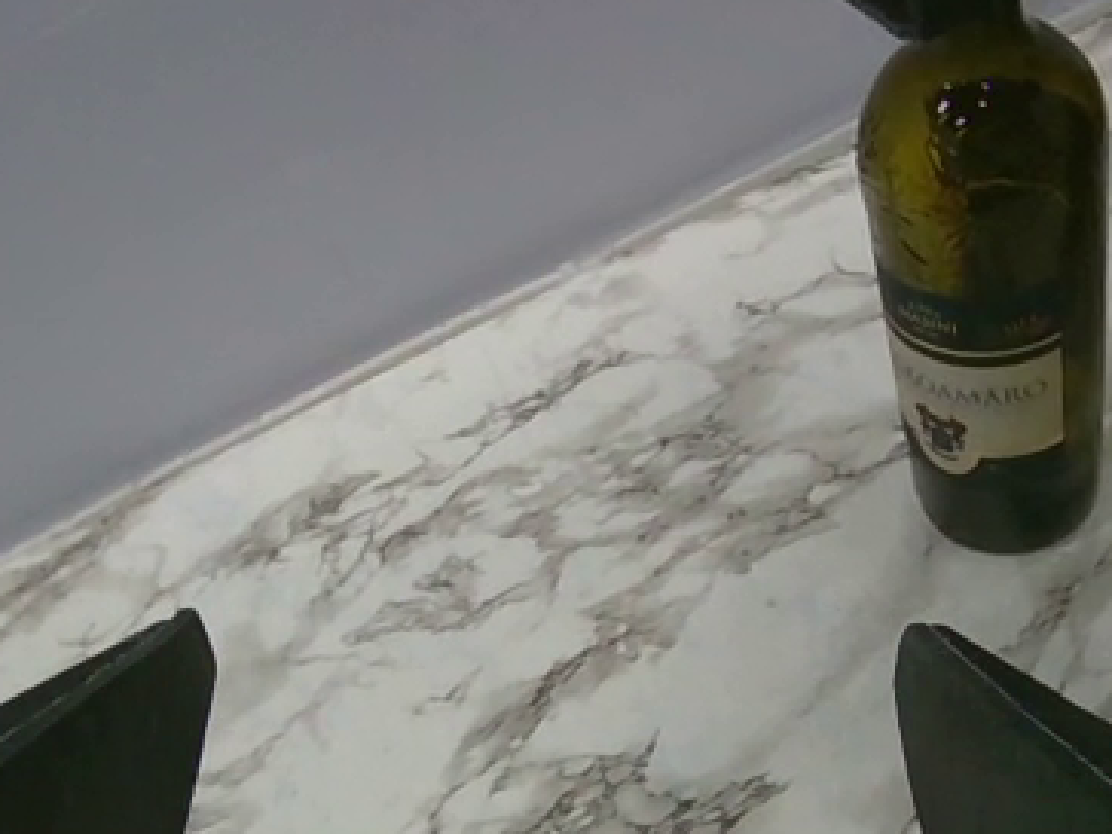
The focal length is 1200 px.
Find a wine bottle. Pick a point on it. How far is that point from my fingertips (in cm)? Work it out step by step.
Where the fingertips would meet: pixel (551, 652), depth ~ 14.9 cm
Wine bottle: pixel (985, 105), depth ~ 33.5 cm
Forward = object depth - fingertip depth = 33.5 - 14.9 = 18.6 cm
Right of the fingertips ~ 11.3 cm
Down from the fingertips ~ -13.0 cm
Straight-line distance = sqrt(forward**2 + right**2 + down**2) = sqrt(18.6**2 + 11.3**2 + (-13.0)**2) = 25.4 cm
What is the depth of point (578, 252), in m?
0.681
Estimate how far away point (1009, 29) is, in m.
0.334
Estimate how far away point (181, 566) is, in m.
0.625
